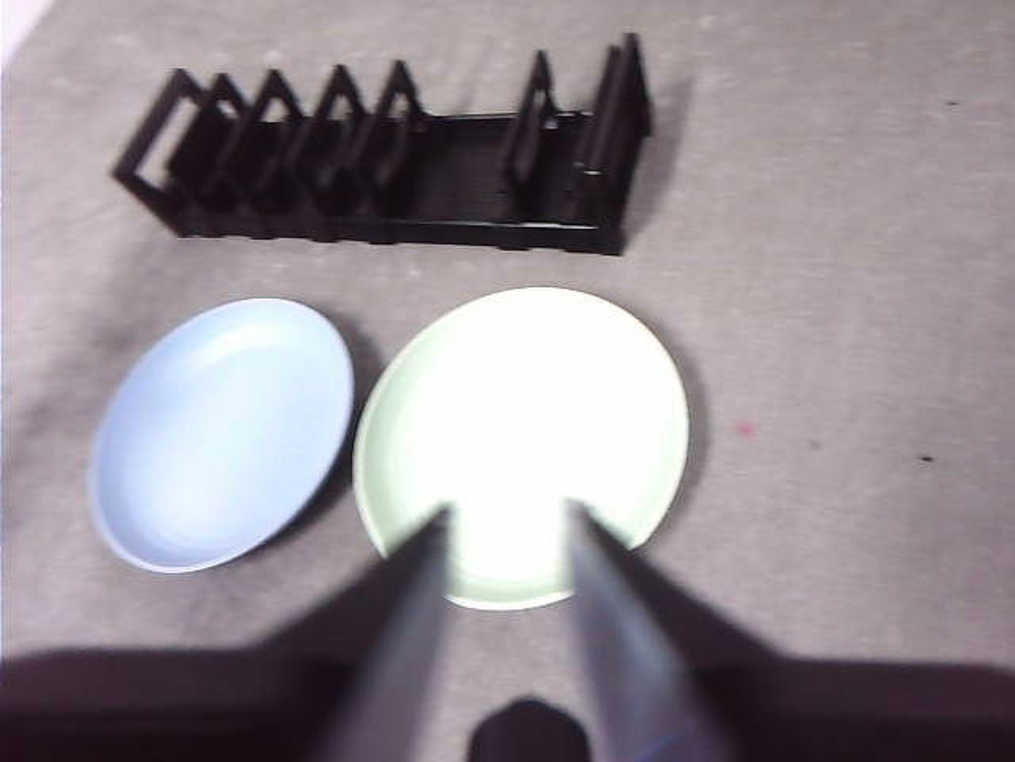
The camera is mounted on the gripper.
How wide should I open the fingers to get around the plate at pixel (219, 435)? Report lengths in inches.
7.8

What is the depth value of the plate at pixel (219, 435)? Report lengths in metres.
0.509

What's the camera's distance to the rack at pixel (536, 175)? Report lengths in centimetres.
52.1

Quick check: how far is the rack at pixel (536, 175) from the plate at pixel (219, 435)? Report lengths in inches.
11.6

